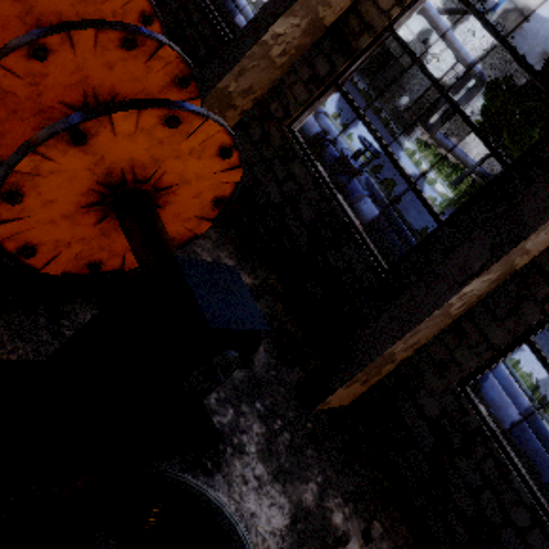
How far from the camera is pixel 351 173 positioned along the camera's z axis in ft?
39.7

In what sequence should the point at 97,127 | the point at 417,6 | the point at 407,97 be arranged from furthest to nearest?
the point at 407,97
the point at 417,6
the point at 97,127

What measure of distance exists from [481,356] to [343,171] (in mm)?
6141

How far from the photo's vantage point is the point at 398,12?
8060 mm

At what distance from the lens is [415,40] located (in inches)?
1352

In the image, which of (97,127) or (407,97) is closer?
(97,127)

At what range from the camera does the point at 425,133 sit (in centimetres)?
3752

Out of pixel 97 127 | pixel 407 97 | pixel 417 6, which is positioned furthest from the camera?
pixel 407 97

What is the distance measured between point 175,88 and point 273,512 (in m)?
3.98

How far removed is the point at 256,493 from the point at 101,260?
2.54 m

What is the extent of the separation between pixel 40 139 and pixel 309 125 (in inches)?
359

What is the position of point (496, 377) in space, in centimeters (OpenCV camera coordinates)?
(413, 190, 1077)

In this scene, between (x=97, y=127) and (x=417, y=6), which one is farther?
(x=417, y=6)

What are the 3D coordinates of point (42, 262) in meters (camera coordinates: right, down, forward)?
(-1.81, -0.12, 5.30)

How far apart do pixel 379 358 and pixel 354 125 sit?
711 inches

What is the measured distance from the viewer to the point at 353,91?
95.2ft

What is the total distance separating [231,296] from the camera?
4.45 m

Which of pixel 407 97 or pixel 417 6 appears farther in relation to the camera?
pixel 407 97

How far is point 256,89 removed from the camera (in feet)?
30.1

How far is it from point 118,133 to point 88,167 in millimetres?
362

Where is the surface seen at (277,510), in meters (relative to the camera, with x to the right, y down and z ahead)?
(0.07, 2.20, 5.91)

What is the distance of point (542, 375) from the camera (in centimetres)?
1868

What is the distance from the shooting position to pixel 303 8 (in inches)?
325
